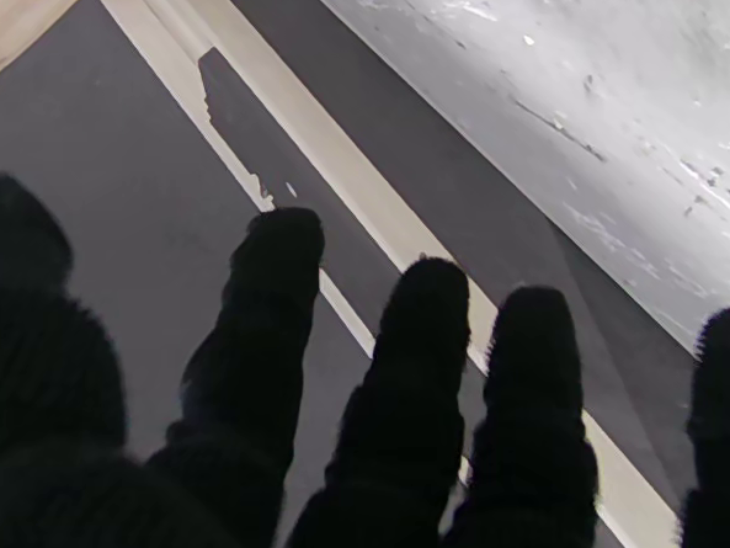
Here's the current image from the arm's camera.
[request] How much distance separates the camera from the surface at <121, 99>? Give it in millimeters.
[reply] It's 592 mm away.
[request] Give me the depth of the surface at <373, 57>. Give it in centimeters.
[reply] 55.2 cm or so.
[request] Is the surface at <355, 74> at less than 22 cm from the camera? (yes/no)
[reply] No
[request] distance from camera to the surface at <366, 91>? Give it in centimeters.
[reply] Close to 55.3 cm.
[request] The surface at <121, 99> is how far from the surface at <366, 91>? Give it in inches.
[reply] I get 9.1 in.
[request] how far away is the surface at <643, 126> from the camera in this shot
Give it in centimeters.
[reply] 29.4 cm.
